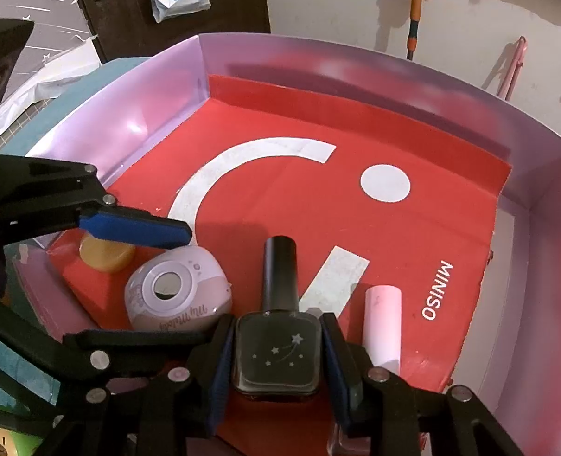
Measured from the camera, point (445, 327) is 11.6 cm away.
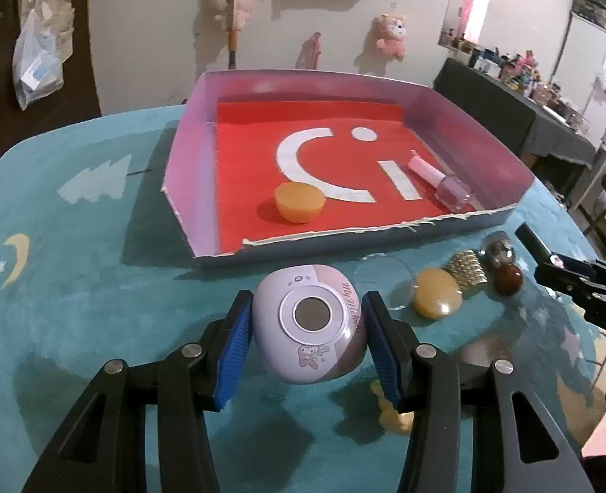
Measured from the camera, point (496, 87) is 85.5 cm away.
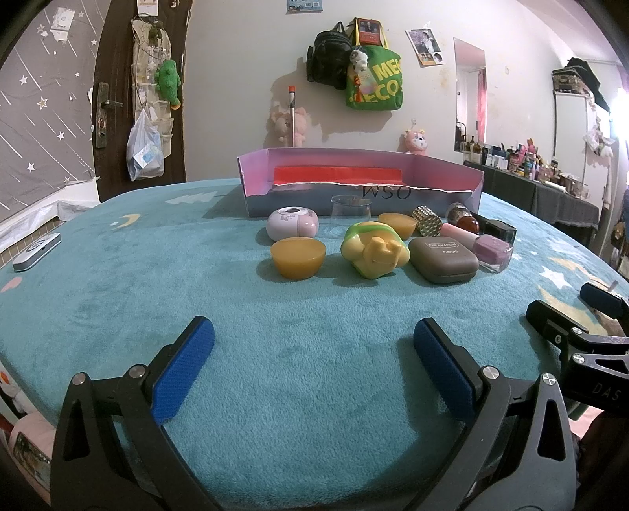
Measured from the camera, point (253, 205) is 25.4 cm away.
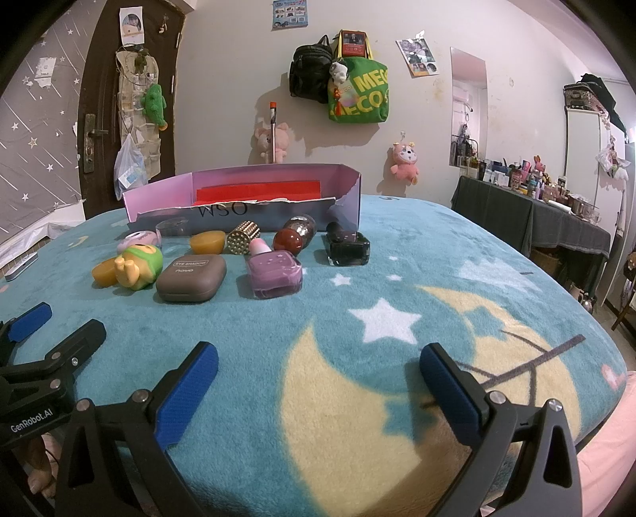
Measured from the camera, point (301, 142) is 123.2 cm away.
